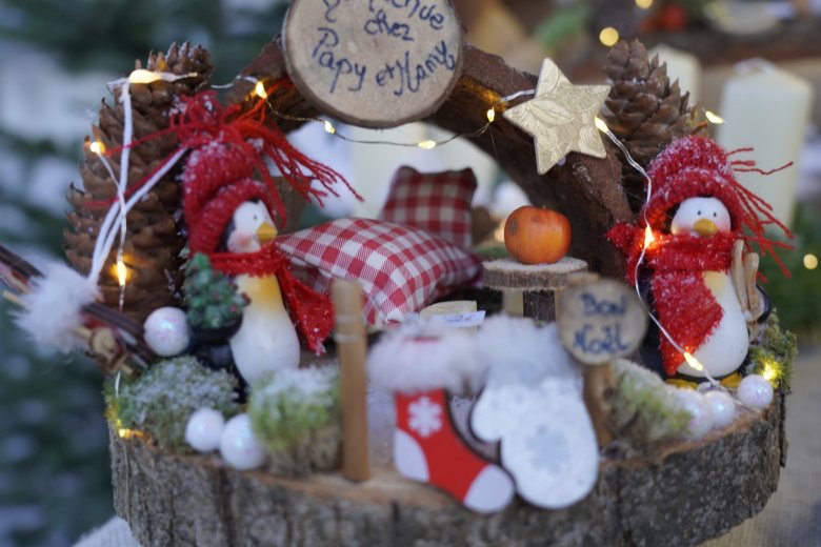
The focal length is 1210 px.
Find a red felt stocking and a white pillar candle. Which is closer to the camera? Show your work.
Red felt stocking: pixel (445, 454), depth ≈ 37.3 cm
White pillar candle: pixel (766, 128), depth ≈ 70.5 cm
Compare the depths: 37.3 < 70.5
Closer to the camera: red felt stocking
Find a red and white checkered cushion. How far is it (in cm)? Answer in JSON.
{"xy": [380, 264], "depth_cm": 49.6}
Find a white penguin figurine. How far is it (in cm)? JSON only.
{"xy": [263, 304], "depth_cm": 43.0}
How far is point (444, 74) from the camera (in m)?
0.437
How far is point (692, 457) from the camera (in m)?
0.403
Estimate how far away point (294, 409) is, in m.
0.376
